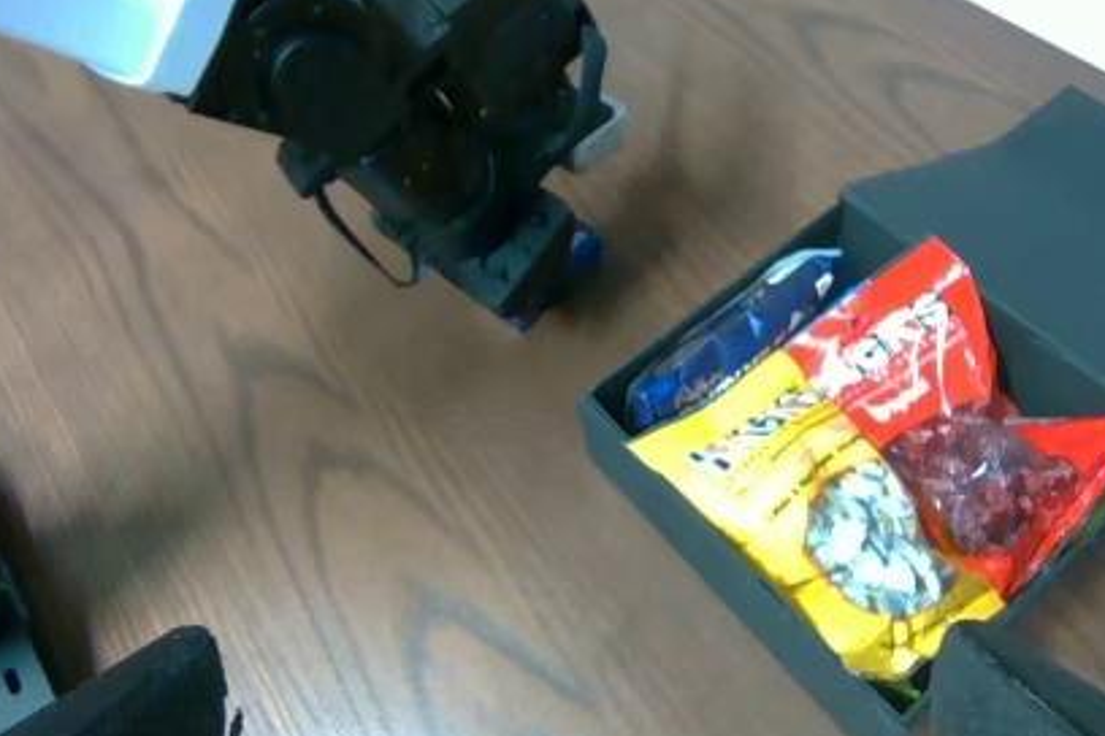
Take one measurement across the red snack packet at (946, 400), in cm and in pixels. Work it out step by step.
Physical size ≈ 14.8 cm
Opposite edges: (836, 306), (1085, 518)
Apparent size = √((1085 - 836)² + (518 - 306)²) = 327 px
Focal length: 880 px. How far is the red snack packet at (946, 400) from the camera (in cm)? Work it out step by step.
Distance = focal length · physical size / apparent size = 880 · 14.8 / 327 = 39.8 cm
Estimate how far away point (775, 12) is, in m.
0.666
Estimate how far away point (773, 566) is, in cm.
38.4
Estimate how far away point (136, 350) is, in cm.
57.2
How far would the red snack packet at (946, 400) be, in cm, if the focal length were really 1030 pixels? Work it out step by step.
Distance = focal length · physical size / apparent size = 1030 · 14.8 / 327 = 46.6 cm
